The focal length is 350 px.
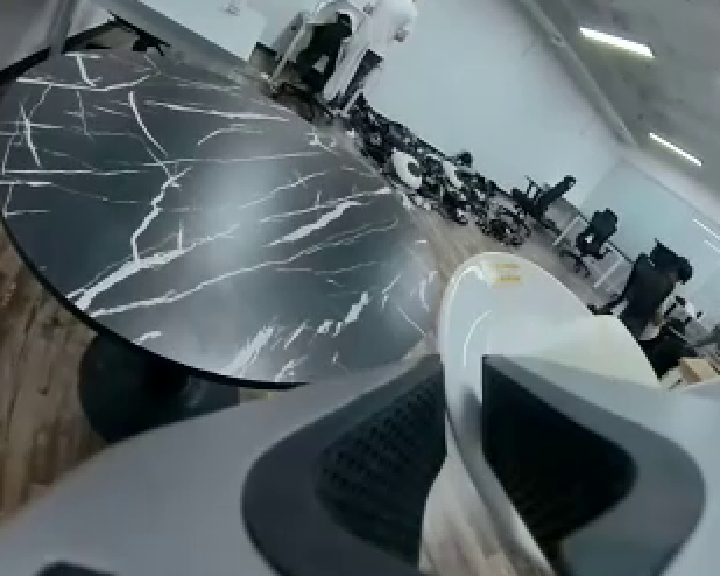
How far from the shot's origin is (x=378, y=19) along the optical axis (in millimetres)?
2715

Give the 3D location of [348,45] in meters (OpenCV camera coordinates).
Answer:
(-0.194, -1.942, 2.474)

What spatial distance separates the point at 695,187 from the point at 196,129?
7.39 metres

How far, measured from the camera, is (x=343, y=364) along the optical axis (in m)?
0.42

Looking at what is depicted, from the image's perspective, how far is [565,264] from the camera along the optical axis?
4.82m

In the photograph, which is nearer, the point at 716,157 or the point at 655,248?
the point at 655,248

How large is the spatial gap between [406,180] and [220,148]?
2674 mm

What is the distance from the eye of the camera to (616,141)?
18.335 feet

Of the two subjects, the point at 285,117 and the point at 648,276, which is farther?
the point at 648,276

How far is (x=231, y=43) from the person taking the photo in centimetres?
89.6

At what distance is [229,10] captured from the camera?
1.14 m

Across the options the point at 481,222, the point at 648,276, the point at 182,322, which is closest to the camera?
the point at 182,322

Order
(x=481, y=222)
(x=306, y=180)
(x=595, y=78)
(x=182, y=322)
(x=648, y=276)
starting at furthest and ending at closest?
(x=595, y=78)
(x=481, y=222)
(x=648, y=276)
(x=306, y=180)
(x=182, y=322)

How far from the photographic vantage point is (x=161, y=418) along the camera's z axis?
907 millimetres

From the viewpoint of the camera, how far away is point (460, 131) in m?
5.00

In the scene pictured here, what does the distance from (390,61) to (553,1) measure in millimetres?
2576

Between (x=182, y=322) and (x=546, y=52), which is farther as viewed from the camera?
(x=546, y=52)

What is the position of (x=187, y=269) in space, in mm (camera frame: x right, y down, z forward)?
(-186, -14, 386)

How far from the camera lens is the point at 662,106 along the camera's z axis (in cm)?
438.0

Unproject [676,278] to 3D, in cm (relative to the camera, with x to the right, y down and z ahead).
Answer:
(222.7, 6.9, 190.2)

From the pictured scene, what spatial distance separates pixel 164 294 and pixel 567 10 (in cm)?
579.0

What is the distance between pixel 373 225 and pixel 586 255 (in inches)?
231.20

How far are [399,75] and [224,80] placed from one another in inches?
167.52
